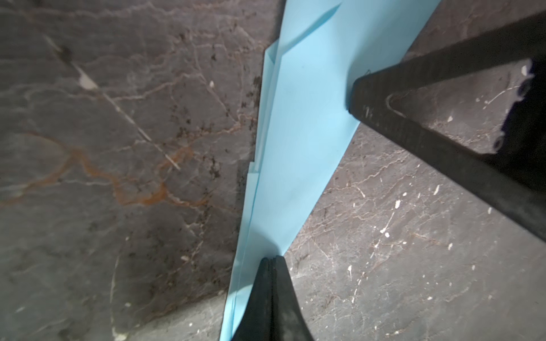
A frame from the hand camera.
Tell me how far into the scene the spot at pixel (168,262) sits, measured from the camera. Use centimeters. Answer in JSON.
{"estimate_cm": 7.9}
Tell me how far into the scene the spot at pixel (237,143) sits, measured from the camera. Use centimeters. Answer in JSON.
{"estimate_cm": 7.8}
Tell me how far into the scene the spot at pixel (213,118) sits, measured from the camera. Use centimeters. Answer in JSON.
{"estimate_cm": 7.2}
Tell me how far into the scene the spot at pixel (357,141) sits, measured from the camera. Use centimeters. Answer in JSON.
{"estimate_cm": 9.8}
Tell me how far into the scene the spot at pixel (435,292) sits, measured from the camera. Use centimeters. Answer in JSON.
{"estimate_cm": 16.6}
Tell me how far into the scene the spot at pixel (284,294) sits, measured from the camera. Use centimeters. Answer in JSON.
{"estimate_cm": 7.1}
